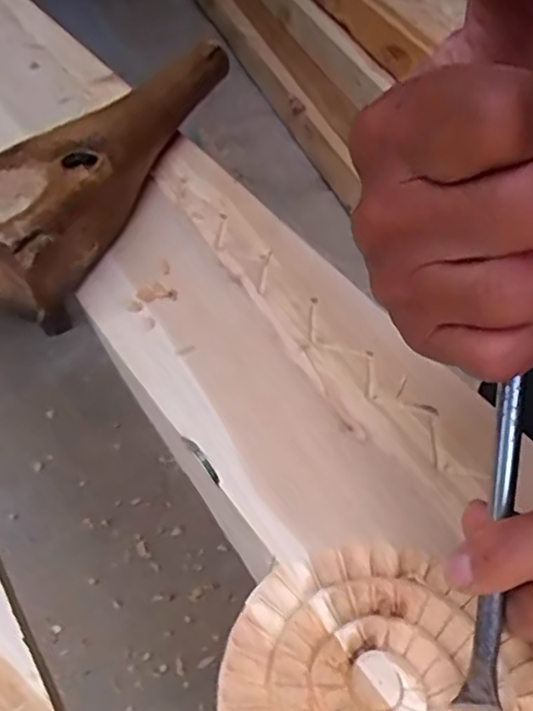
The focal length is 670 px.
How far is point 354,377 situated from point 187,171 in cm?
19.8

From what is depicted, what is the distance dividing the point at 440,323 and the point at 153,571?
0.776m

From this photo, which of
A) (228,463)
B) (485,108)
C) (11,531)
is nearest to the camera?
(485,108)

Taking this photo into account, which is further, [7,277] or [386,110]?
[7,277]

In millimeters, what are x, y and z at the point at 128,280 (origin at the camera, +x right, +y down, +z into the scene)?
(-73, -38, 369)

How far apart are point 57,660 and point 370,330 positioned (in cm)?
67.5

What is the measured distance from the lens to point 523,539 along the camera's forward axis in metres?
0.186

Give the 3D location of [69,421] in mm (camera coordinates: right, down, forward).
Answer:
(-315, 108, 1082)

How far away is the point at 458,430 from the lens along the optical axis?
0.980 feet

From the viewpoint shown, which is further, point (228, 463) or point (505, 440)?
point (228, 463)

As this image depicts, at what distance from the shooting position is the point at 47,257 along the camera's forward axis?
1.084ft

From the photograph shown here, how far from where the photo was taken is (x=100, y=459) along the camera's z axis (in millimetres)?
1024

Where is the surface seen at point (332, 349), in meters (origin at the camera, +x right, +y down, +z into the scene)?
(0.033, -0.002, 0.338)

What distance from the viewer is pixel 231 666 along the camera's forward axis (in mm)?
227

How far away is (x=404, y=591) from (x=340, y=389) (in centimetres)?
10.5

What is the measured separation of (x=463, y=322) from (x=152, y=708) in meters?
0.739

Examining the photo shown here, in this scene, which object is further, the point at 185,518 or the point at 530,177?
the point at 185,518

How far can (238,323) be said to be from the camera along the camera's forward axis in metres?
0.349

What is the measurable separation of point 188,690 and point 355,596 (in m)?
0.636

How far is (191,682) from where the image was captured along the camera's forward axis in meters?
0.785

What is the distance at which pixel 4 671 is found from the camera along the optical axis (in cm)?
22.1

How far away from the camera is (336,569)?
0.254 meters

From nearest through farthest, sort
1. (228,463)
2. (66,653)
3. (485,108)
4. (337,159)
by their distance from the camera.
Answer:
(485,108)
(228,463)
(66,653)
(337,159)
